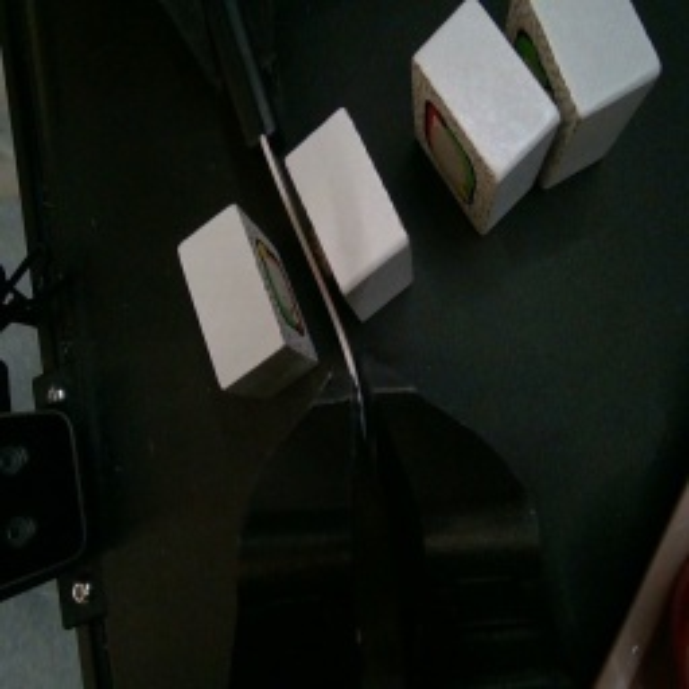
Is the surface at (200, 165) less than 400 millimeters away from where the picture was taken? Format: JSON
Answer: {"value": true}
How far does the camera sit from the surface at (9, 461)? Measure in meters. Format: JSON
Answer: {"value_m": 0.146}
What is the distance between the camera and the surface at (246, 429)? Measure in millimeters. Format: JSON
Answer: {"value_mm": 164}
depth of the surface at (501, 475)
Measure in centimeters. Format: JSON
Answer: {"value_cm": 8.4}
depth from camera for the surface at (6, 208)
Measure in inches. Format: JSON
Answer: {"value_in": 7.7}
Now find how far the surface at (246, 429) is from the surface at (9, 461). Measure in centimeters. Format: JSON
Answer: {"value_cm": 8.1}
